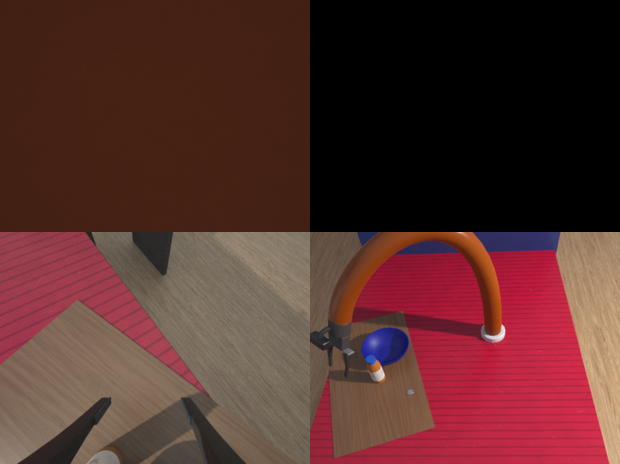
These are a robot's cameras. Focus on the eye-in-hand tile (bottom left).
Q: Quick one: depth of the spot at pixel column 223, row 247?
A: 155.0 centimetres, roughly.
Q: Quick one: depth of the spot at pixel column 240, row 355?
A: 114.9 centimetres, roughly.
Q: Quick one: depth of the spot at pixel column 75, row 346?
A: 25.4 centimetres, roughly.
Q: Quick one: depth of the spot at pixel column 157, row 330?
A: 27.6 centimetres, roughly.
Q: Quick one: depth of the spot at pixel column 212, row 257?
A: 149.1 centimetres, roughly.
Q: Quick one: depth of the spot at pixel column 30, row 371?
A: 23.6 centimetres, roughly.
